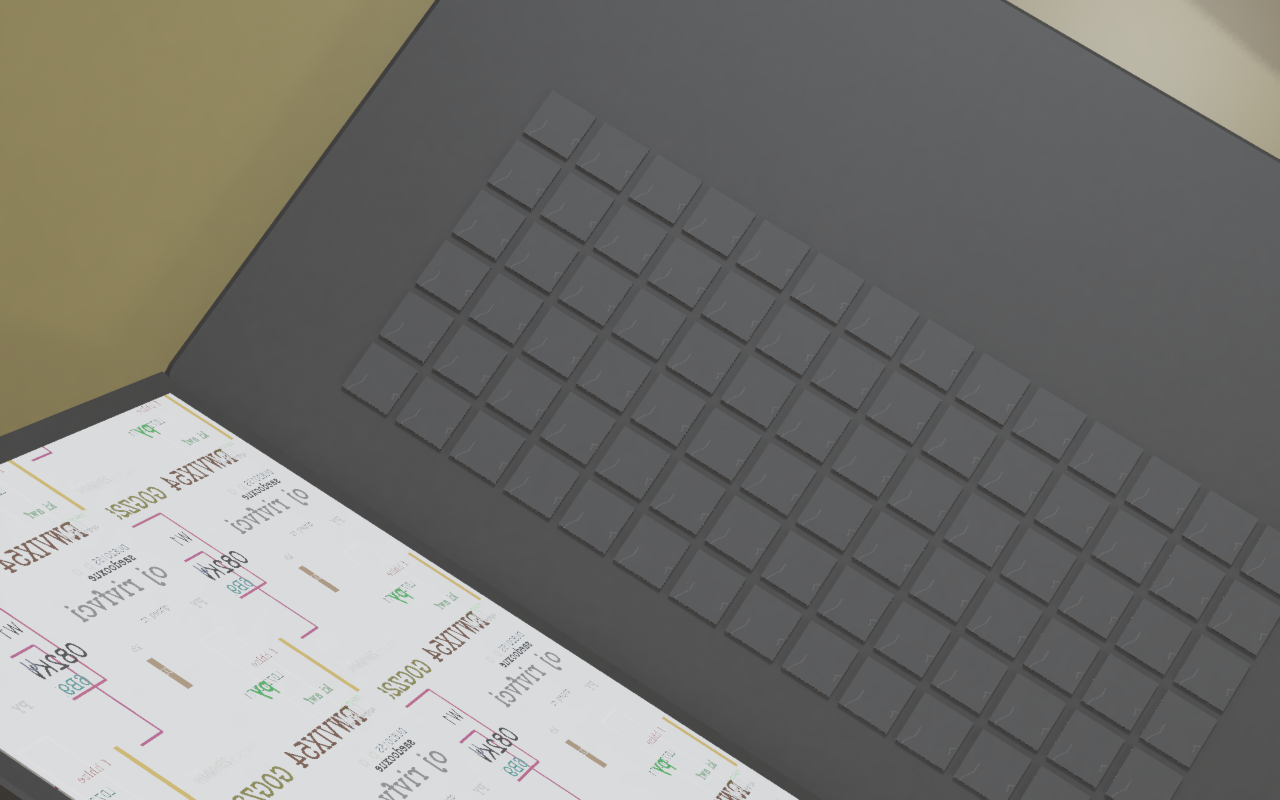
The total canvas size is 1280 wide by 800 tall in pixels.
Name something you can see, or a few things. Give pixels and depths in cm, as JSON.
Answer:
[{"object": "laptop", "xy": [690, 439], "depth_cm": 77.2}]

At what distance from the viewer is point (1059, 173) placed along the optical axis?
794mm

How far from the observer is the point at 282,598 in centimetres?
69.2

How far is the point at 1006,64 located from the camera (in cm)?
80.4

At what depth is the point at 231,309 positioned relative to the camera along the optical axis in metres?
0.785

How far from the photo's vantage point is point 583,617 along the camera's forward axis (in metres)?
0.758

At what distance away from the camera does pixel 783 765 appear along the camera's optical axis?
746 millimetres

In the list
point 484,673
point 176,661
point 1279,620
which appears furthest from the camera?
point 1279,620

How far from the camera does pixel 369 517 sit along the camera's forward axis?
76.2 cm

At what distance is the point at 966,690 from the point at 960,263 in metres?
0.128

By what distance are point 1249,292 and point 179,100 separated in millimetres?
328

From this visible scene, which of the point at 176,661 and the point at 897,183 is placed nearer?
the point at 176,661

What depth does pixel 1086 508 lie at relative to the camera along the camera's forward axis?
2.509 ft

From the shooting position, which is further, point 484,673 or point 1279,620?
point 1279,620

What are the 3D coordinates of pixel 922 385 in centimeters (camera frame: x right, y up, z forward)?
(8.3, 0.4, 77.6)

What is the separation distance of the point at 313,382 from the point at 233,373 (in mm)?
24

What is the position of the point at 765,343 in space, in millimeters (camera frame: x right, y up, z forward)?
(37, 17, 779)

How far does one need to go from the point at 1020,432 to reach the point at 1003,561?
3.9 cm
